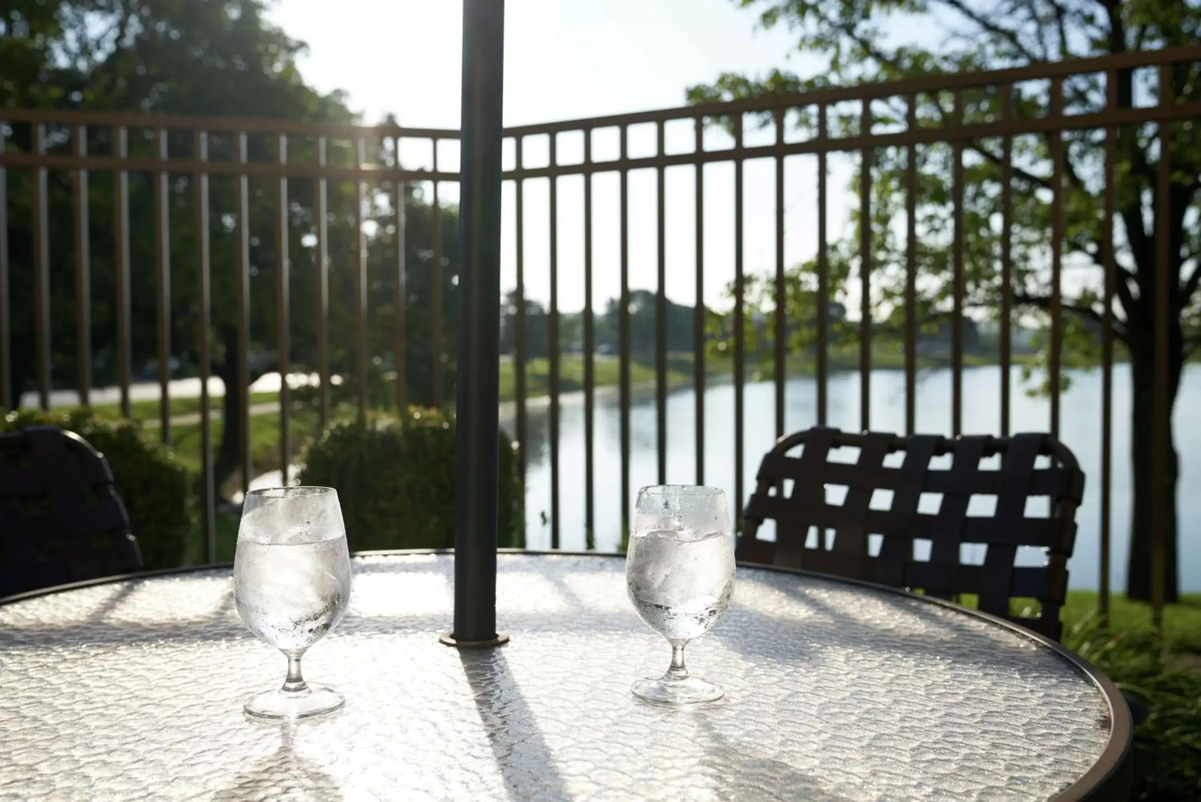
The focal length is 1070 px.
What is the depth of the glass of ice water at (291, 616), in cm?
77.8
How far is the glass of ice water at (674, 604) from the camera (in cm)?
81.4
